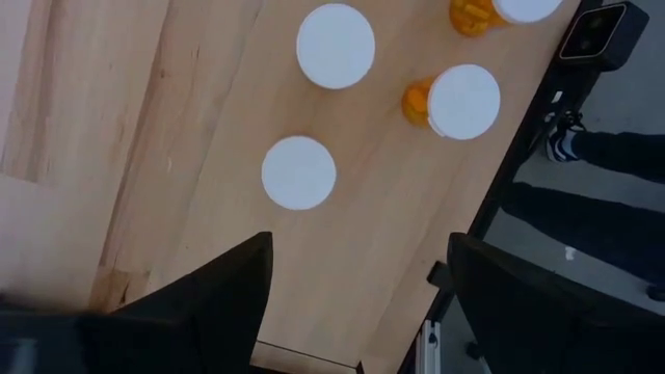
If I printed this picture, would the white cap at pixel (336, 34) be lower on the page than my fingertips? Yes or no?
no
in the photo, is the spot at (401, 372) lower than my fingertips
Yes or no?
yes
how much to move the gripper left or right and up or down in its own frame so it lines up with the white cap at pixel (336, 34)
left by 10 mm, then up by 73 mm
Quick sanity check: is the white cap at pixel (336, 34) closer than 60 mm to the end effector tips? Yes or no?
no
